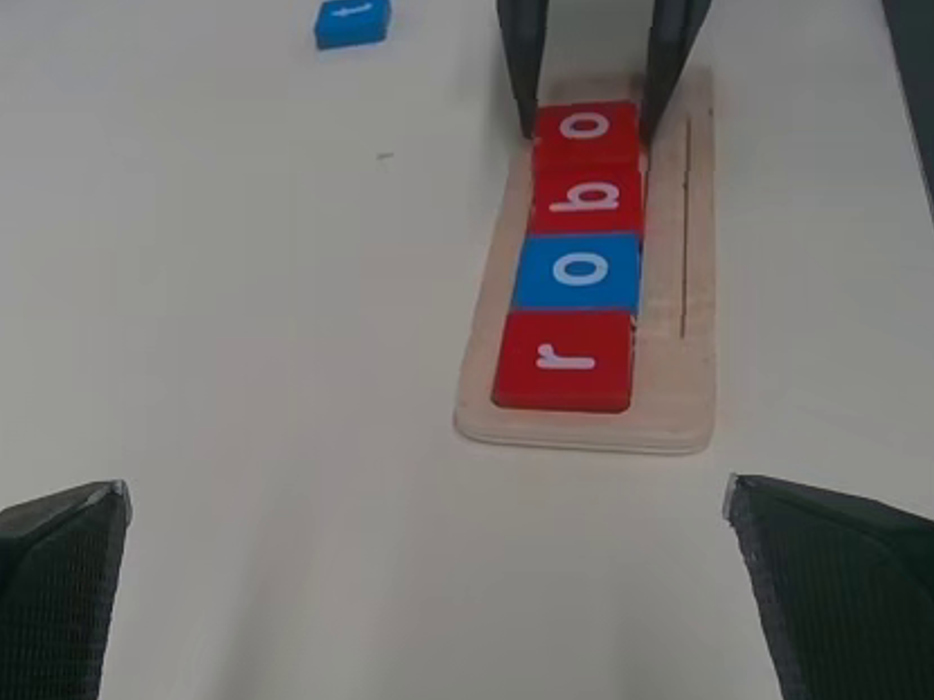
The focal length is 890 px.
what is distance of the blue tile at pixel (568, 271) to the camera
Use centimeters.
approx. 22.1 centimeters
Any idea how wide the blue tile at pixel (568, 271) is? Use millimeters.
approx. 29 millimeters
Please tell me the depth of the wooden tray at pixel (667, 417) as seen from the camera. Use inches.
approx. 7.6 inches
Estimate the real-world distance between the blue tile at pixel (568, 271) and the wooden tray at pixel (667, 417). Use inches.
approx. 1.9 inches
